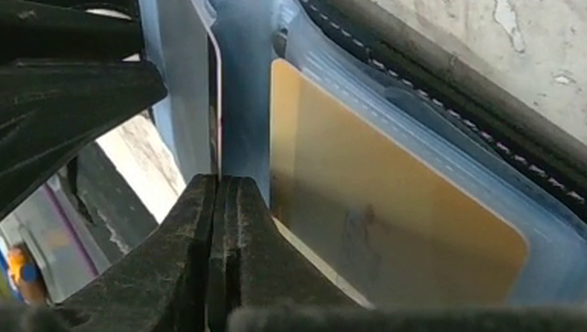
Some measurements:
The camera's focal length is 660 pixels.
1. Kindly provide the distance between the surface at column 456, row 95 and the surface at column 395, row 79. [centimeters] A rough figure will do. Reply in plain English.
A string stretched from the surface at column 456, row 95 to the surface at column 395, row 79 would measure 1 cm.
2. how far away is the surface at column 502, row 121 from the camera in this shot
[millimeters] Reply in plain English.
The surface at column 502, row 121 sits 97 mm from the camera.
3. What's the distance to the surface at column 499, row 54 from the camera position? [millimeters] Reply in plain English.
The range from the camera to the surface at column 499, row 54 is 99 mm.
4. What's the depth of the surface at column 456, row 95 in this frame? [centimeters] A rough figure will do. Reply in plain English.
In camera coordinates, the surface at column 456, row 95 has a depth of 10 cm.
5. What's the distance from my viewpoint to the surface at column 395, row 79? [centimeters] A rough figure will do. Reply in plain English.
The depth of the surface at column 395, row 79 is 10 cm.
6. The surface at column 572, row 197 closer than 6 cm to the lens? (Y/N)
N
